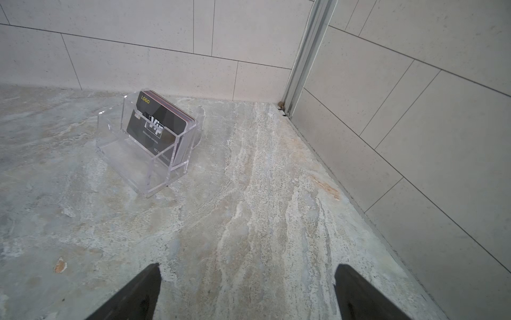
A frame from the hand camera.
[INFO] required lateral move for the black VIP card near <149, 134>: left
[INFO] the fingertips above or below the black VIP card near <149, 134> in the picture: below
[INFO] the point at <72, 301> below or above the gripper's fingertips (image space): below
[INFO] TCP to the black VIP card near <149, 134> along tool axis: 6.5in
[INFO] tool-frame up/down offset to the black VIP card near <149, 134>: up: 1.0in
